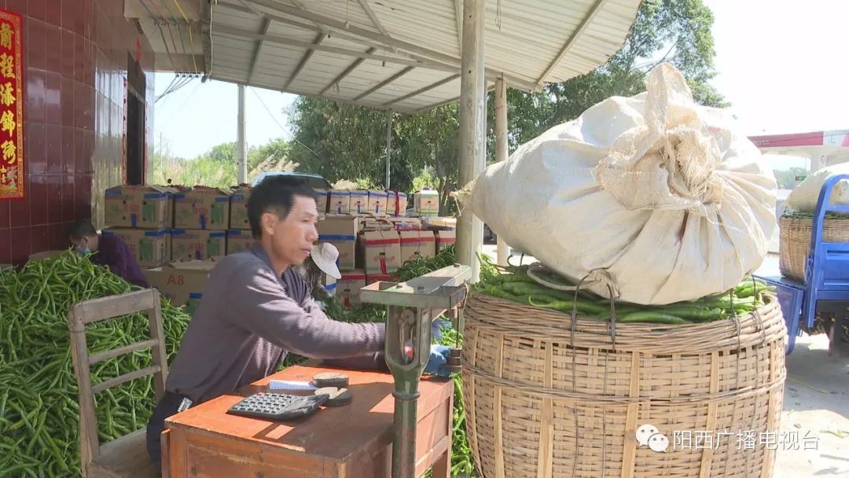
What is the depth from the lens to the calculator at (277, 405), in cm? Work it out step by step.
Edge pixels: (227, 412), (328, 396)
Physical span across the line of sight ≈ 30.3 cm
Span in pixels = sqrt((328 - 227)^2 + (412 - 396)^2) = 102 px
Focal length ≈ 610 px
Distance from the camera = focal length * physical span / span in pixels = 610 * 30.3 / 102 = 181.2 cm
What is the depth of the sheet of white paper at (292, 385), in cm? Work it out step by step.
Edge pixels: (267, 387), (317, 387)
Physical span across the line of sight ≈ 16.3 cm
Span in pixels = 317 - 267 = 50 px
Distance from the camera = focal length * physical span / span in pixels = 610 * 16.3 / 50 = 198.9 cm
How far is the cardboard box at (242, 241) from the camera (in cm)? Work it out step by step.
Edge pixels: (226, 241), (254, 241)
Physical span across the line of sight ≈ 31.4 cm
Span in pixels = 254 - 226 = 28 px
Distance from the camera = focal length * physical span / span in pixels = 610 * 31.4 / 28 = 684.1 cm
